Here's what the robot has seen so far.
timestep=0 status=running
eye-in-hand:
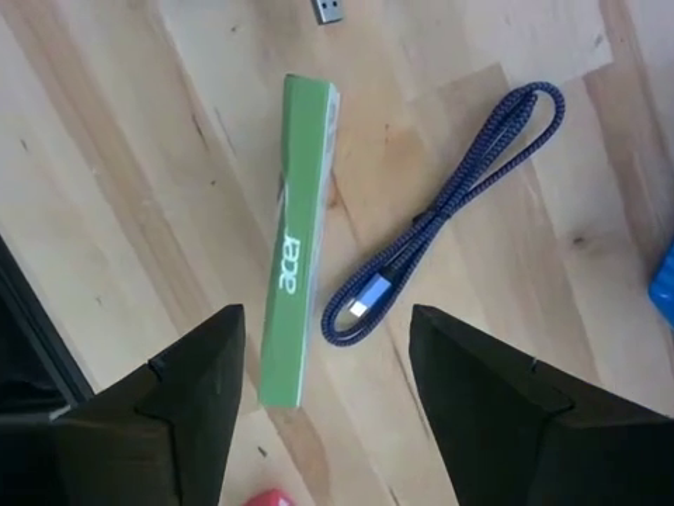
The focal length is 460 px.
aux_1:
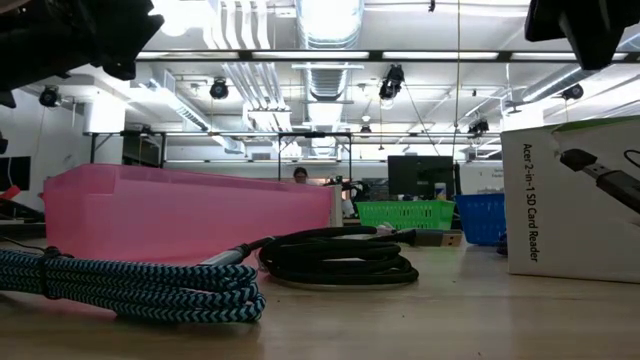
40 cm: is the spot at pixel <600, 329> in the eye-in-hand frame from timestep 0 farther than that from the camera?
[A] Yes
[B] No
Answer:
B
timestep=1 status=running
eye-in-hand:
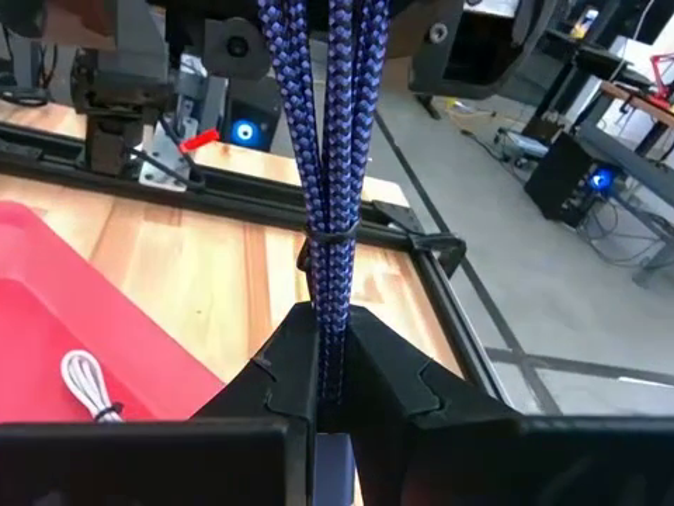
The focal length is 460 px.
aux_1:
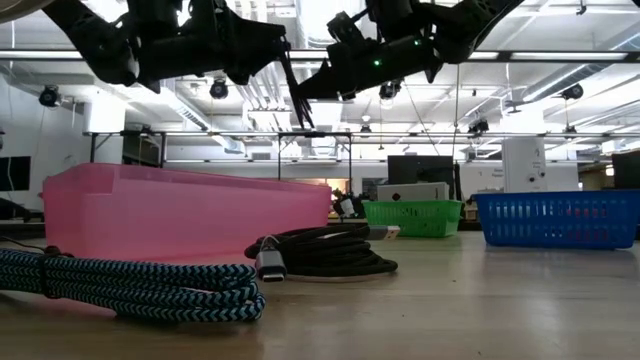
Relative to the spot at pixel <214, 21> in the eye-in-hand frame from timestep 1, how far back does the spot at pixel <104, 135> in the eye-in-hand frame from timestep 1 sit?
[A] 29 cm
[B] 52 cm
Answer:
A
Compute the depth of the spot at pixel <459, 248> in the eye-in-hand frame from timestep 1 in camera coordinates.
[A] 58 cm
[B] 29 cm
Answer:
A
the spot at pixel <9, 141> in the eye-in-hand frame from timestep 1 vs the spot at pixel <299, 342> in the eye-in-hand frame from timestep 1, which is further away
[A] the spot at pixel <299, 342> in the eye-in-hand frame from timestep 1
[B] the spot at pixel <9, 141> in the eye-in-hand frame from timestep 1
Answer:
B
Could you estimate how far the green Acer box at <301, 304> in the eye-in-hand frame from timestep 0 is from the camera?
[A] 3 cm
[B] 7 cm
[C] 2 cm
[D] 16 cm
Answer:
D
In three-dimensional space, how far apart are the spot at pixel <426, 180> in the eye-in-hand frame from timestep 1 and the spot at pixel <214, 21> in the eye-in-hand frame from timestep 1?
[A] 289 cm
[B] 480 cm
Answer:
A
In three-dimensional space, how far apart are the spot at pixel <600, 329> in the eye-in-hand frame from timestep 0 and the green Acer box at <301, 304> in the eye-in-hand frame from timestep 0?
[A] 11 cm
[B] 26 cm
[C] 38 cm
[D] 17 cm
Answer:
D
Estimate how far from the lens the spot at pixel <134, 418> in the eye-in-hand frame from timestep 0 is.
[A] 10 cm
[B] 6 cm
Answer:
B
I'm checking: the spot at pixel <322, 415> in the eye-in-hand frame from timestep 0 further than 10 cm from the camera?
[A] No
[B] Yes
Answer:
B
